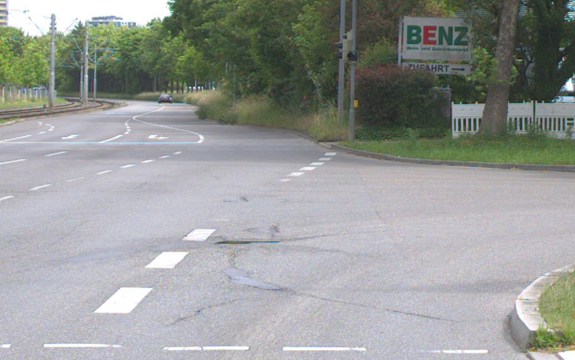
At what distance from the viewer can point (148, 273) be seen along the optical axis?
1554 cm

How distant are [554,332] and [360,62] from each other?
133 ft

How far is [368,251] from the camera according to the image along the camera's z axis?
17851 mm

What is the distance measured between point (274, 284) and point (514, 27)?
38765mm

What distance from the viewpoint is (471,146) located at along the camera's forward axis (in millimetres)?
44798

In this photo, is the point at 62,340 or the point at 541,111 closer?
the point at 62,340

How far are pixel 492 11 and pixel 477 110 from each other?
642cm

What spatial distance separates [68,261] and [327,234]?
4.35 metres

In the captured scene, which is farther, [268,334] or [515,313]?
[515,313]

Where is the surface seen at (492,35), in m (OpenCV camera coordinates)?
(5.98, -4.20, 55.05)

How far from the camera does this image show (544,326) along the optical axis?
11574 millimetres

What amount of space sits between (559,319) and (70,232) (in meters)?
9.01

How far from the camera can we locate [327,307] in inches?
530

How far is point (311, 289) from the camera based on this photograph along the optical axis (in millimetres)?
14529

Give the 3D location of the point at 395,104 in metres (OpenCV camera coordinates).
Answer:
(3.05, -2.11, 53.42)

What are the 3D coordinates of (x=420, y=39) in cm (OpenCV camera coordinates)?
(389, -407, 5515)

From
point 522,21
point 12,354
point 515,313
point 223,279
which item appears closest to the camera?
point 12,354

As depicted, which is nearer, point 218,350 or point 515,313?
point 218,350

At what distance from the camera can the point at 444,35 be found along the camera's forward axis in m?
55.1

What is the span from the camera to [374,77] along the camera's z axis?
53962 mm

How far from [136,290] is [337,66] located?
4871cm

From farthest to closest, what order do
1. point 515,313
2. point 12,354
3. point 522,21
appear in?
point 522,21
point 515,313
point 12,354

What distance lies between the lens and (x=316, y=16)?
6065 centimetres
